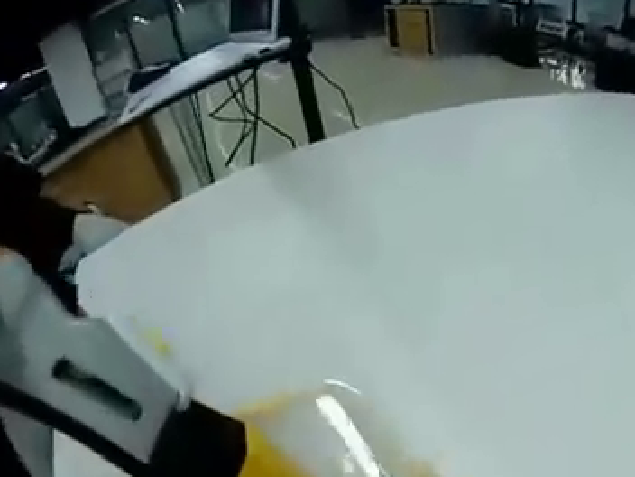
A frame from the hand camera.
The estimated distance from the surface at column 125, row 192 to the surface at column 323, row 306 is 155 centimeters.
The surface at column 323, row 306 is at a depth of 29 centimeters.
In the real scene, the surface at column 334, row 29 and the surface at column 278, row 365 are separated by 554 centimeters, point to point.
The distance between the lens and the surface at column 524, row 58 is 352 centimeters.
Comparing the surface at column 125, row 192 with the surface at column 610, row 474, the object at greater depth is the surface at column 125, row 192.
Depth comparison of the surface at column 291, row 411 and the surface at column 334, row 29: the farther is the surface at column 334, row 29.
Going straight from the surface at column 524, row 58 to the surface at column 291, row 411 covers 456 centimeters.
